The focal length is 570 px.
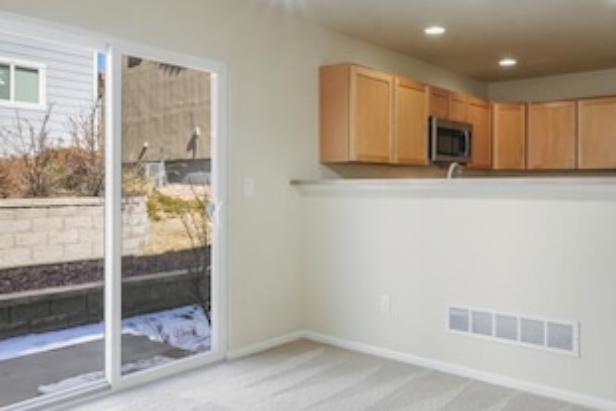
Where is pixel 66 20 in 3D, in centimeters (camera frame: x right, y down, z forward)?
(-128, -100, 314)

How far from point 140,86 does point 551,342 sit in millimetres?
2885

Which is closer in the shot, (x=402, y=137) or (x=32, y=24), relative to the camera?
(x=32, y=24)

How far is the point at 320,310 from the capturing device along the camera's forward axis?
444 cm

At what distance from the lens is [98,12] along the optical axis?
327cm

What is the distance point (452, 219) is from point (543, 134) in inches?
117

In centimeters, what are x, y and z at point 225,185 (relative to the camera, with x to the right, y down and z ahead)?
(-55, -14, 396)

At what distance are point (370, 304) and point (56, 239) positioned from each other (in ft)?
9.10

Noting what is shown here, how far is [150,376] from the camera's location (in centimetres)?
362

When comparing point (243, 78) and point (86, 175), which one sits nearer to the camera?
point (243, 78)

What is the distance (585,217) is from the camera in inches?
120

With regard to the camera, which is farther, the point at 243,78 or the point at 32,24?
the point at 243,78

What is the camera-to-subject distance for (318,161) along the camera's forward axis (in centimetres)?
471

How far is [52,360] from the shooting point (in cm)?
422

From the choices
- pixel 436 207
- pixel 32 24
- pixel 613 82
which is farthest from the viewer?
pixel 613 82

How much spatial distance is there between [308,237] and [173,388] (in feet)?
5.06

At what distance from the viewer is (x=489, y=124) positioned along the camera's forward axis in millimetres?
6175

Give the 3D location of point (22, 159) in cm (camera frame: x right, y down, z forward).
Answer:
(-229, -38, 484)

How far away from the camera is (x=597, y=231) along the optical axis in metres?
3.02

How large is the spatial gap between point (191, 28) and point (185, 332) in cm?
208

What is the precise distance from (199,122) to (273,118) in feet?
1.96

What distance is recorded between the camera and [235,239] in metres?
4.03

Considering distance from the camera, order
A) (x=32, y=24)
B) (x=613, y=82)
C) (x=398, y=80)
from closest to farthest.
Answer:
(x=32, y=24)
(x=398, y=80)
(x=613, y=82)
